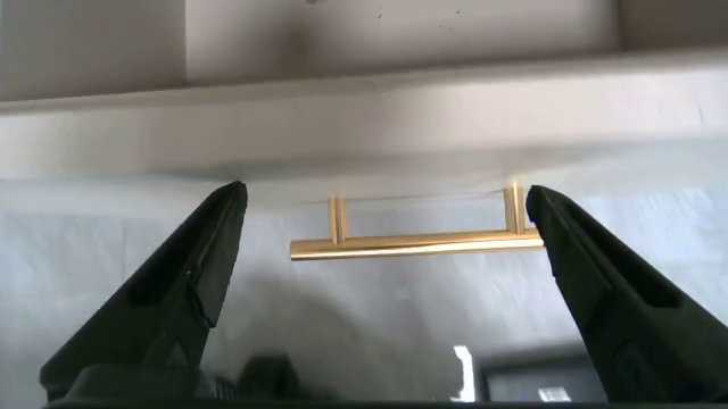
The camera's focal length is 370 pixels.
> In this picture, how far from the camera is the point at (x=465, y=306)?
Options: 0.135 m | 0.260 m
0.260 m
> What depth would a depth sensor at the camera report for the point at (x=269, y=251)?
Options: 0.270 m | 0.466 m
0.270 m
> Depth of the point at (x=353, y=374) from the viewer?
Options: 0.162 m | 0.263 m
0.263 m
